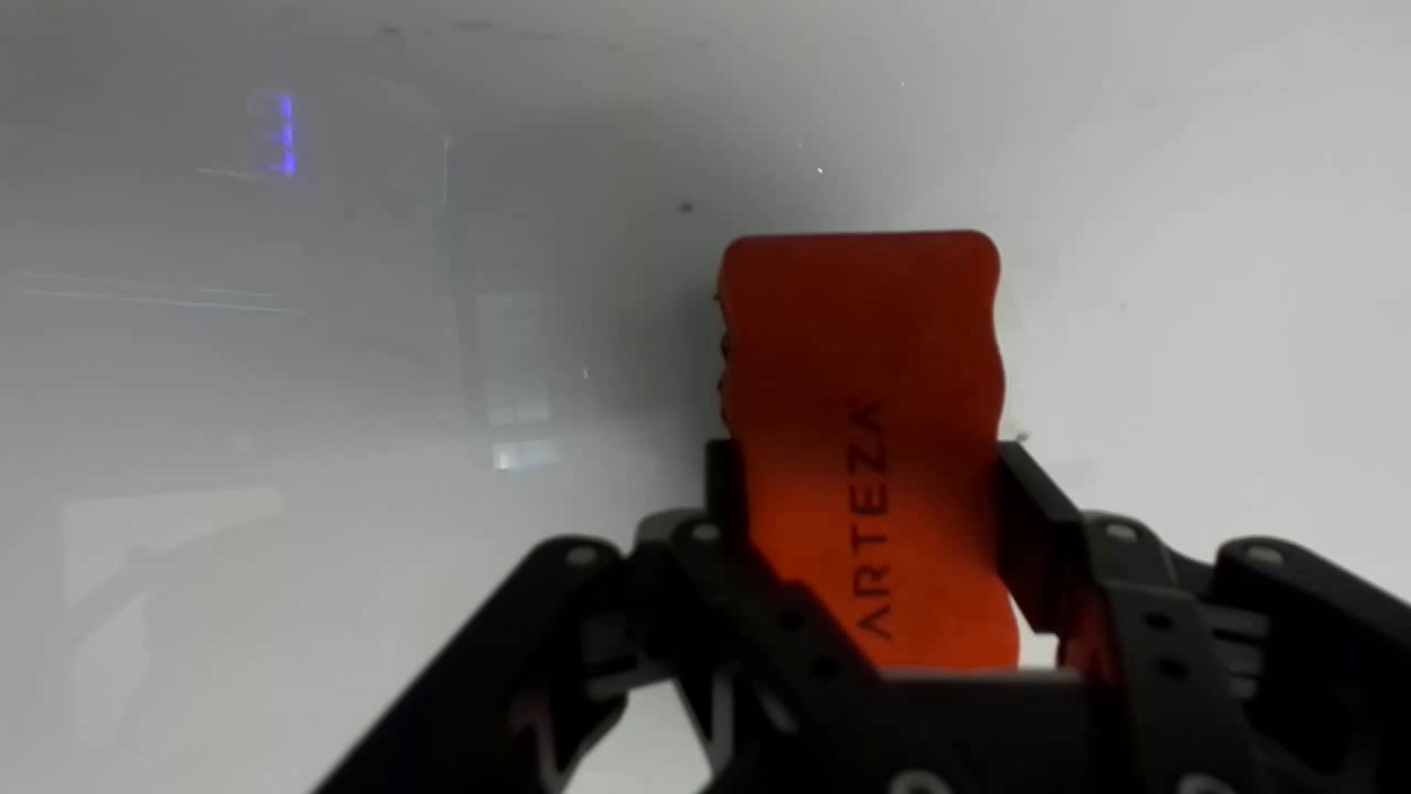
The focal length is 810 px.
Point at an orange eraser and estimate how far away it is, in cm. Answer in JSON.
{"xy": [866, 321], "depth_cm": 15.3}
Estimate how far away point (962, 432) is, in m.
0.153
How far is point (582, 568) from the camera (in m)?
0.113
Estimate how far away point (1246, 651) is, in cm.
11.5
